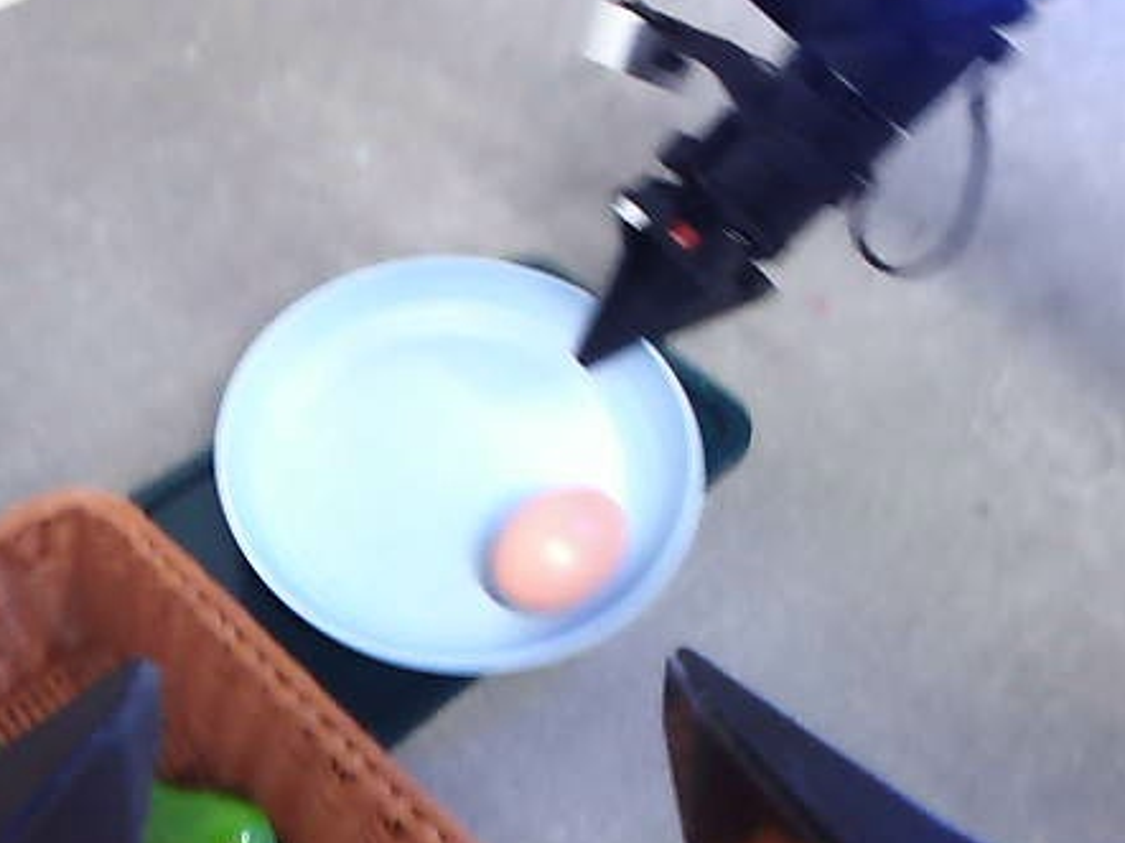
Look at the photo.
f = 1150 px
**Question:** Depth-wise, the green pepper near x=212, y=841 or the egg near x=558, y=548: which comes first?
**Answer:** The green pepper.

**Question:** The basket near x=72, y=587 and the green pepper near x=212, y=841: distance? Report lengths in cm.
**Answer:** About 12.6 centimeters.

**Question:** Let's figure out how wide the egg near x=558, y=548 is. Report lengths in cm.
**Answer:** About 5.7 centimeters.

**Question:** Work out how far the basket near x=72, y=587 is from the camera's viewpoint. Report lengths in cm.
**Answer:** About 45.8 centimeters.

